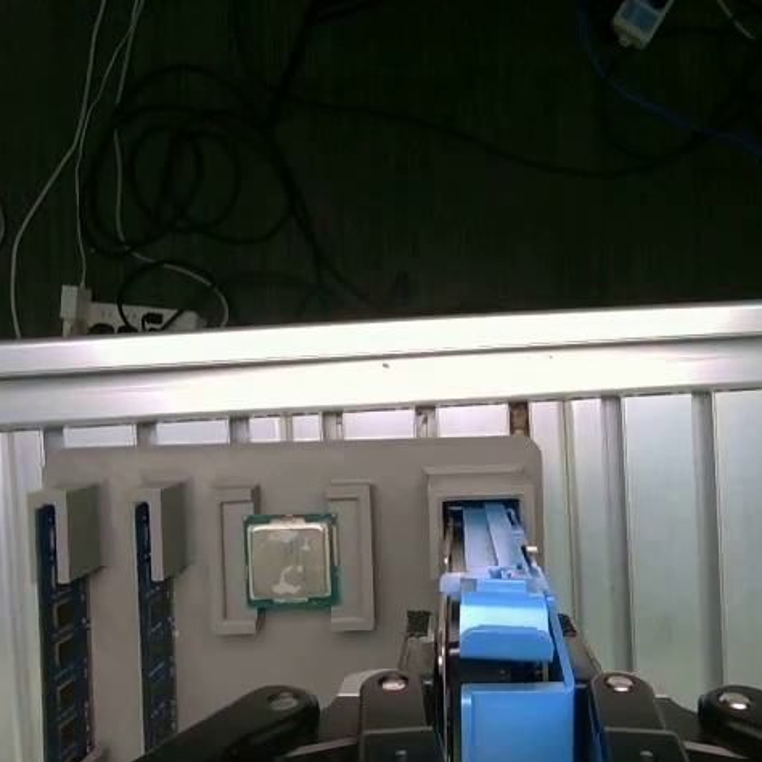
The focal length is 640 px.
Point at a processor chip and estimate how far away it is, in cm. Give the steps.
Pixel: (290, 547)
Edge pixels: (246, 561), (335, 561)
Span in the image = 335 - 246 = 89 px
Real span: about 3.5 cm
Depth = focal length * real span / span in the image = 640 * 3.5 / 89 = 25.2 cm
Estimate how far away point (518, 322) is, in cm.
27.5
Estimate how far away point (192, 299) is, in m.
1.10
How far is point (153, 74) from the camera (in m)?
1.10
